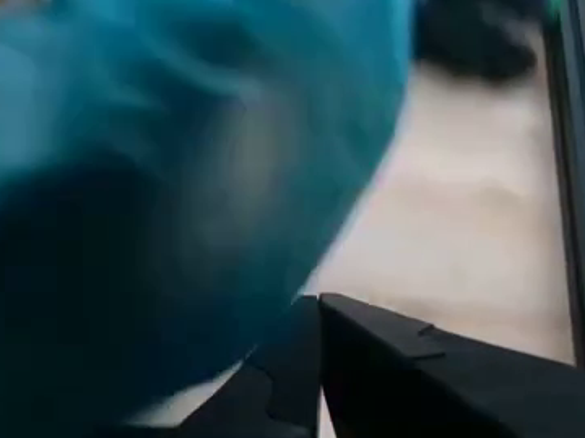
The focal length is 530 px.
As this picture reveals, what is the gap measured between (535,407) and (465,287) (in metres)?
0.238

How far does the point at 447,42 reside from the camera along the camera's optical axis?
33.6 centimetres

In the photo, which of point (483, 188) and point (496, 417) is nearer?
point (496, 417)

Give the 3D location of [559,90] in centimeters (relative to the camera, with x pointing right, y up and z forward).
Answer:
(16.9, 8.2, 34.0)

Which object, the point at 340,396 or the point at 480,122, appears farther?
the point at 480,122

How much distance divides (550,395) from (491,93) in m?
0.319

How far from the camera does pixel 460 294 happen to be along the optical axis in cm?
27.5

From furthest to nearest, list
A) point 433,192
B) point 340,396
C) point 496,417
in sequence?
point 433,192, point 340,396, point 496,417

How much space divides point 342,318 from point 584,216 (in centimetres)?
25.6

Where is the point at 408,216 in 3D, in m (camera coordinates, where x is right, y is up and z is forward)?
(0.064, 0.001, 0.293)

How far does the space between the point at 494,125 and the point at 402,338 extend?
0.285 meters

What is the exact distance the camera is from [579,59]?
0.350 metres

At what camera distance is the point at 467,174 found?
1.018ft

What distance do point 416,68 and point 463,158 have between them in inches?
2.75

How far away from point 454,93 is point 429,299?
141 millimetres

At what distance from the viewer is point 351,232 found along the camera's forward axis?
0.932ft

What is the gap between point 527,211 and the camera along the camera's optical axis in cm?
30.3

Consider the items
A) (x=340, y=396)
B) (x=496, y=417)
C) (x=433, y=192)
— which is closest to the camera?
(x=496, y=417)

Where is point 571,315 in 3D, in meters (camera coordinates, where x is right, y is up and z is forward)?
(0.143, -0.050, 0.276)

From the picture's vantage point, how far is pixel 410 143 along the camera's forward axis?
12.43 inches

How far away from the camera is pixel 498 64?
0.341 metres

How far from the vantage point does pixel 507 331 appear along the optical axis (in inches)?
10.56
